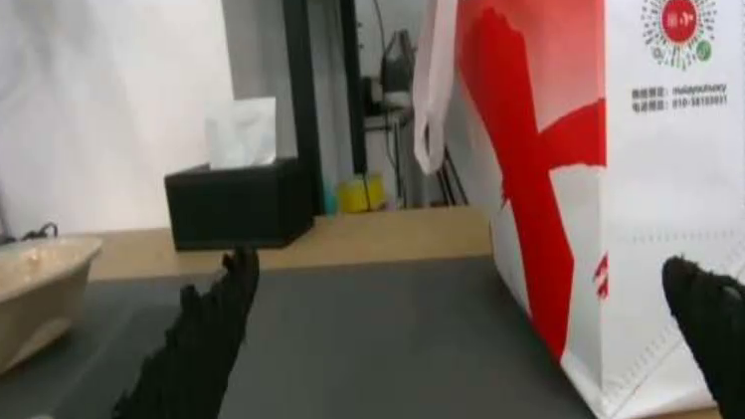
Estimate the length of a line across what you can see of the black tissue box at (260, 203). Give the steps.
Actual span ≈ 22.5 cm
Endpoints: (169, 211), (311, 200)
Span in pixels = √((311 − 169)² + (211 − 200)²) = 142 px
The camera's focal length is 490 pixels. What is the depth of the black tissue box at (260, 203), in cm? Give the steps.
Depth = focal length × actual span / span in pixels = 490 × 22.5 / 142 = 77.6 cm
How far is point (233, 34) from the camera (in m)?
0.906
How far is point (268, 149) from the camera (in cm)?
80.1
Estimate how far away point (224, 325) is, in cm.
10.2
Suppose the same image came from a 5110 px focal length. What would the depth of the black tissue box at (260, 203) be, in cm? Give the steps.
Depth = focal length × actual span / span in pixels = 5110 × 22.5 / 142 = 809.7 cm
